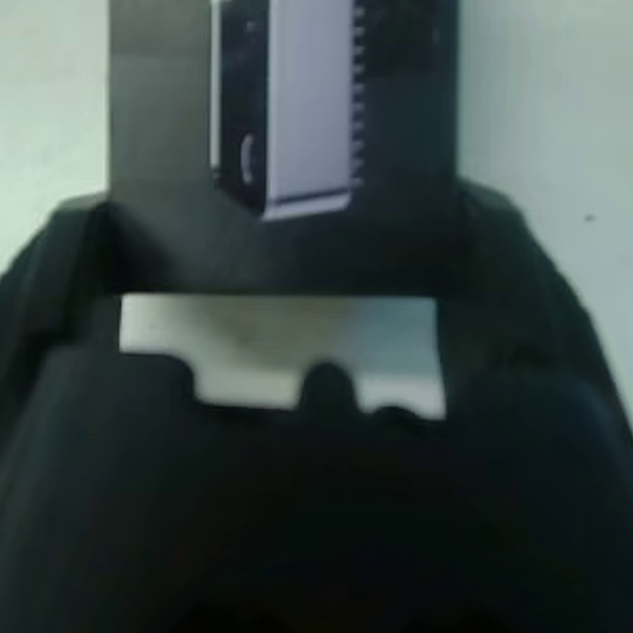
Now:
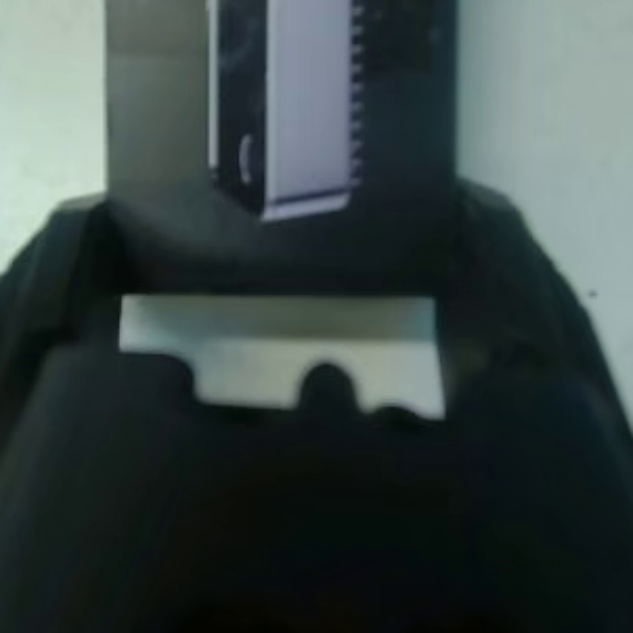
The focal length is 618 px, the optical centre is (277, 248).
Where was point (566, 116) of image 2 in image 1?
[584, 58]
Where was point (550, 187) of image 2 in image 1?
[566, 114]
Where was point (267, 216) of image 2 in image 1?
moved
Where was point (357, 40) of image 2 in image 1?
moved
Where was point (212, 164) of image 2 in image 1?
moved
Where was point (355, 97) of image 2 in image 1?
moved
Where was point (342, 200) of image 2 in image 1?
moved
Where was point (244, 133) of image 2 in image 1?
moved
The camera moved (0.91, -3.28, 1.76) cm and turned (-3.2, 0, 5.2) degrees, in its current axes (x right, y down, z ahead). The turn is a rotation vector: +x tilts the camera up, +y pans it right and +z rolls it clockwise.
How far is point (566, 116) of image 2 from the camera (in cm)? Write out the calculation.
In image 1: (584, 58)
Lens distortion: small
With the camera's turn undone = (584, 58) rotated by (3.2, 0, -5.2) degrees = (570, -8)
Shift in y = -8 - 116 = -124 px
Pixels from centre = -8 - 248 = -256 px
Depth = (focal length * move down - pixels from centre * move ahead) / shift = (618 * (-3.28) - (-256) * 1.76) / (-124) = (-2027.04 - (-450.56)) / (-124) = -1576.48 / (-124) = 12.7 cm
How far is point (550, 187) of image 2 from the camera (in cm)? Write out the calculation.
In image 1: (566, 114)
Lens distortion: small
With the camera's turn undone = (566, 114) rotated by (3.2, 0, -5.2) degrees = (555, 51)
Shift in y = 51 - 187 = -136 px
Pixels from centre = 51 - 248 = -197 px
Depth = (focal length * move down - pixels from centre * move ahead) / shift = (618 * (-3.28) - (-197) * 1.76) / (-136) = (-2027.04 - (-346.72)) / (-136) = -1680.32 / (-136) = 12.4 cm
